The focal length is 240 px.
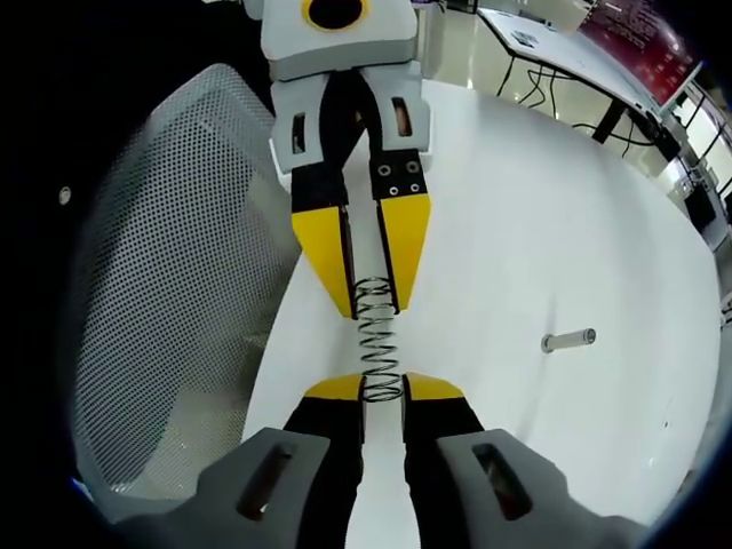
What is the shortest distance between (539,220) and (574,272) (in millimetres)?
67

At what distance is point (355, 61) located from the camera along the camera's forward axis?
3.61 inches

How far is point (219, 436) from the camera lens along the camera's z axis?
0.153 meters

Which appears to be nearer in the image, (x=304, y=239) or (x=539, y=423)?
(x=304, y=239)

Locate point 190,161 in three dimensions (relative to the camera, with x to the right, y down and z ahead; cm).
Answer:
(-14.2, -8.2, 13.1)

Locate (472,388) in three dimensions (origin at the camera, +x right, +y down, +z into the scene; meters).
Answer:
(0.075, 0.092, 0.160)

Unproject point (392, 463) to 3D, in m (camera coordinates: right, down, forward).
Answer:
(0.013, 0.150, 0.142)

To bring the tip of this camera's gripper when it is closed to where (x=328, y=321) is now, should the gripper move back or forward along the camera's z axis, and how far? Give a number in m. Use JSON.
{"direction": "forward", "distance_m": 0.063}

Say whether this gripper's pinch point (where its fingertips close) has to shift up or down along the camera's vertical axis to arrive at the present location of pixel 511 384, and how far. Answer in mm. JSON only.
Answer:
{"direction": "down", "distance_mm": 31}

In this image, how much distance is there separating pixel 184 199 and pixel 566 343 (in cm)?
31.2

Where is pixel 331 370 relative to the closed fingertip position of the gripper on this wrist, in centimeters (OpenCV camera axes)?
(-3.8, 1.6, 4.8)

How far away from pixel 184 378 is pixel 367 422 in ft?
0.533

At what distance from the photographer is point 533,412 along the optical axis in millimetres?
145

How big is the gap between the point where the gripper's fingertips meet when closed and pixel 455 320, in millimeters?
84

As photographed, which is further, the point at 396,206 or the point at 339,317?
the point at 339,317

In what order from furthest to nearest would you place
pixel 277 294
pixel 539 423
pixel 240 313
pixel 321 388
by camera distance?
1. pixel 277 294
2. pixel 240 313
3. pixel 539 423
4. pixel 321 388

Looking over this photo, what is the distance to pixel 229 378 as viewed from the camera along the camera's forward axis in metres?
0.189

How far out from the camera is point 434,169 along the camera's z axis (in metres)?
0.236

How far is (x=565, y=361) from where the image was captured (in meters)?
0.156

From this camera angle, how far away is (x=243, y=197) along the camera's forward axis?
18.9cm

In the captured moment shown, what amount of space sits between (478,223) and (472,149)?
109 millimetres

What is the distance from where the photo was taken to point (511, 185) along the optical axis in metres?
0.225

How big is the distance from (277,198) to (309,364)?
16.4 cm

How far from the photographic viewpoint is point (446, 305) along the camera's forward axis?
7.31 inches

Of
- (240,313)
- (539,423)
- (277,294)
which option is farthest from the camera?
(277,294)

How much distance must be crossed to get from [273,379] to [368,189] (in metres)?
0.197
